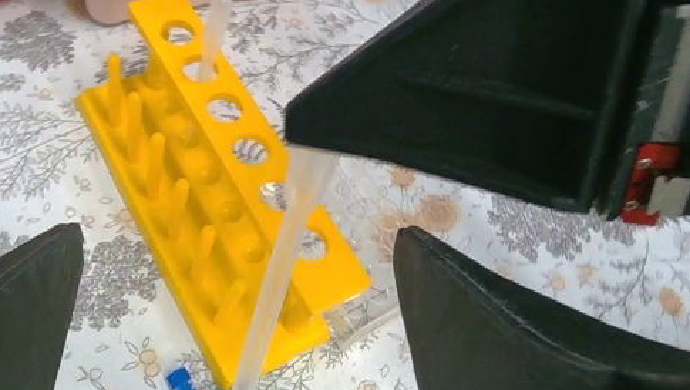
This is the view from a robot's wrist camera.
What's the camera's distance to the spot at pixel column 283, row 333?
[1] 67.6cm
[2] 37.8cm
[2] 37.8cm
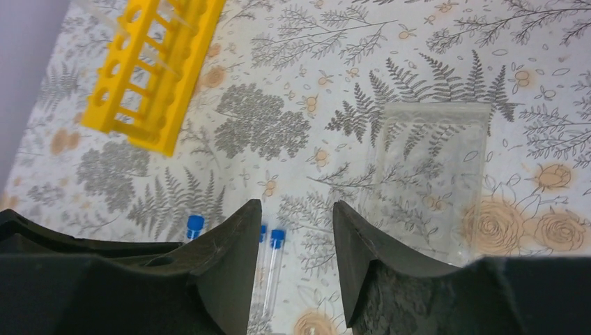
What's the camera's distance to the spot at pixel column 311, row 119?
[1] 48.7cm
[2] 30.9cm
[2] 30.9cm
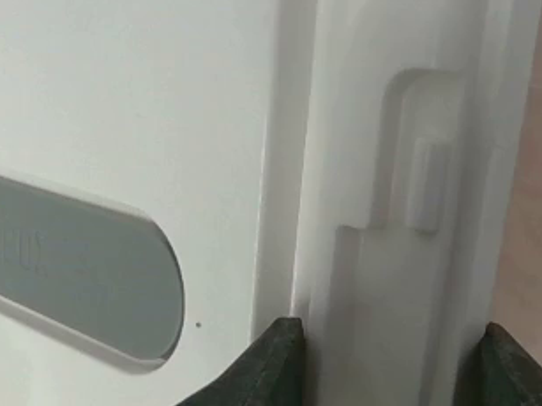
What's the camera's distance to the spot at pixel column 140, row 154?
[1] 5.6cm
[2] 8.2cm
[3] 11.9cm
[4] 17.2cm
[4] 17.2cm
